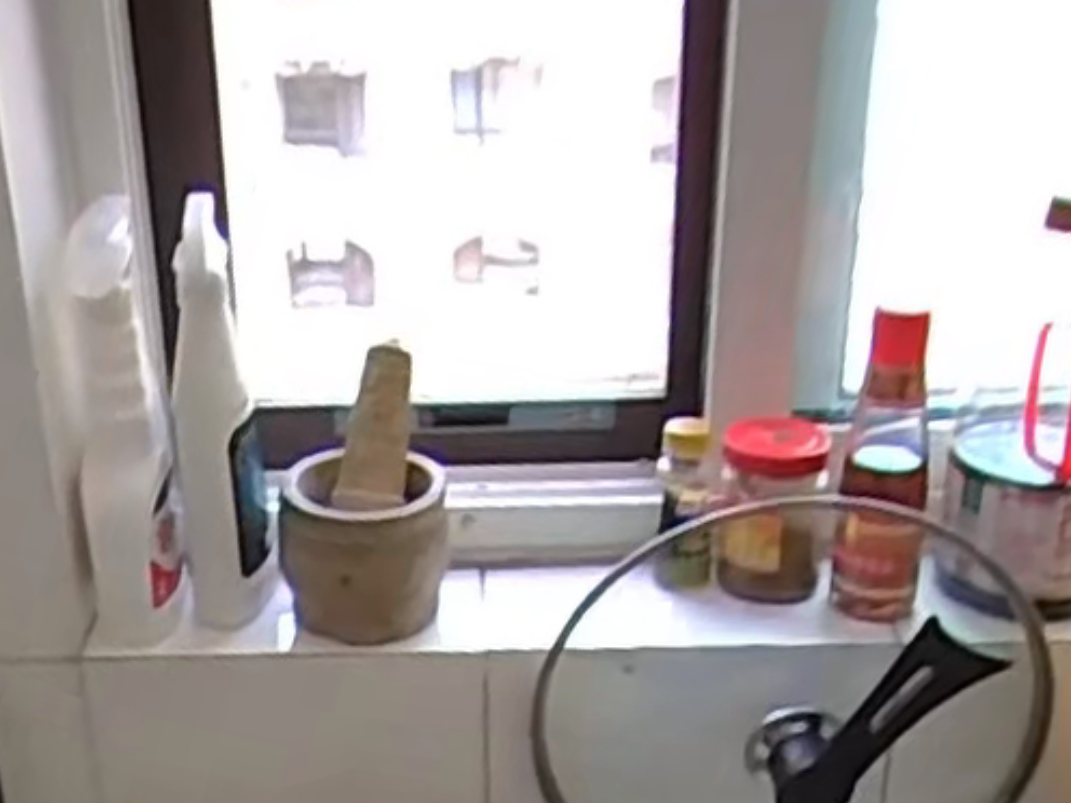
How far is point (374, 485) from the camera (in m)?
0.853
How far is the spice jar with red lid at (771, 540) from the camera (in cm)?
93.4
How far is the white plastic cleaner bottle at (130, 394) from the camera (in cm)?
86.6
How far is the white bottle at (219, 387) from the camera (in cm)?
87.9
